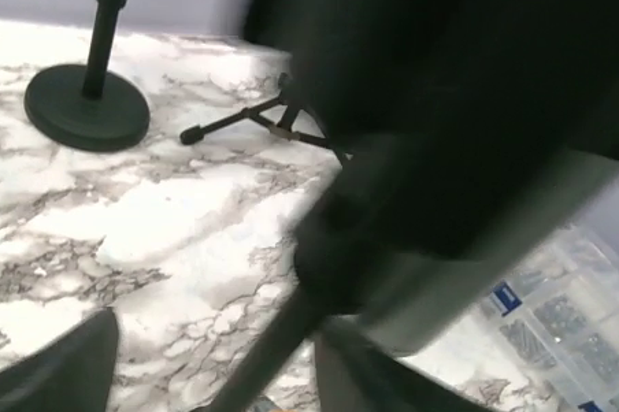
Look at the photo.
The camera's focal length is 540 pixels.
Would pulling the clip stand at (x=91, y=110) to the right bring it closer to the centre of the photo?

yes

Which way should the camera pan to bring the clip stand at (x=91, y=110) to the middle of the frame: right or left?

left

